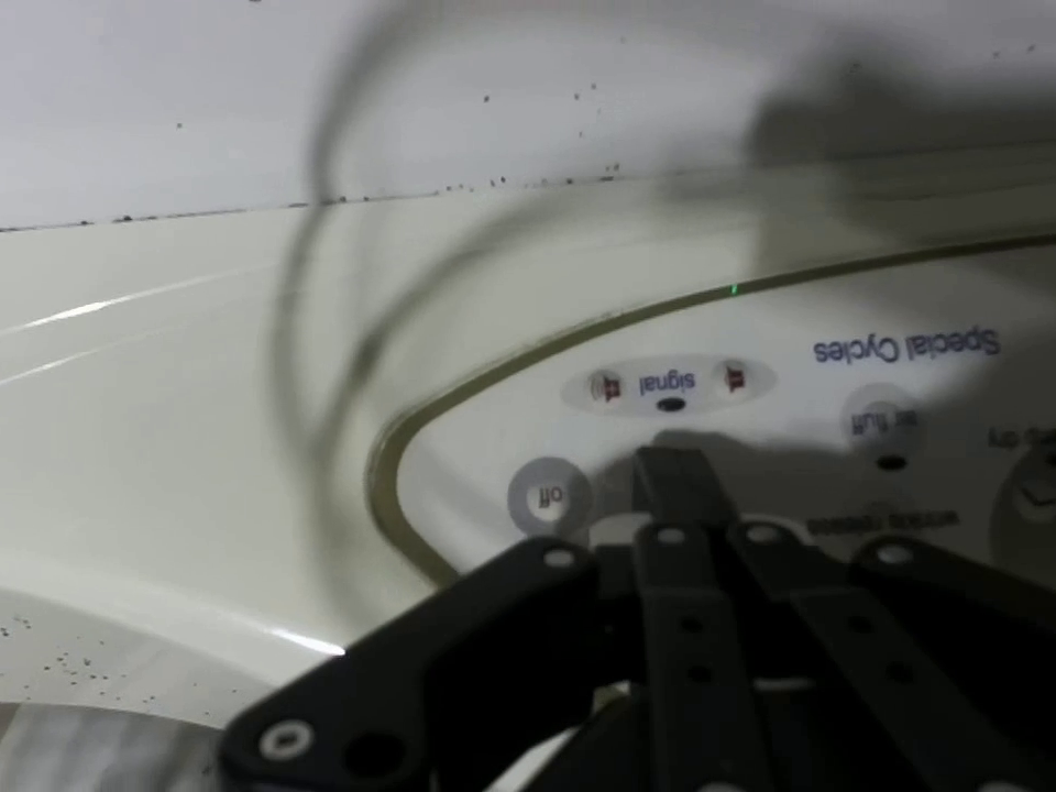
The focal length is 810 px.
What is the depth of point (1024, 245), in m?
0.190
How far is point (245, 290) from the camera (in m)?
0.197
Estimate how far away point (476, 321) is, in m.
0.191
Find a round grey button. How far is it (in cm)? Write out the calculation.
Location: (548, 491)
Edges: (507, 496), (591, 496)
Span in the image = 591 − 507 = 84 px
Physical span ≈ 1.8 cm
Depth = focal length × physical span ÷ span in the image = 810 × 1.8 ÷ 84 = 17.4 cm
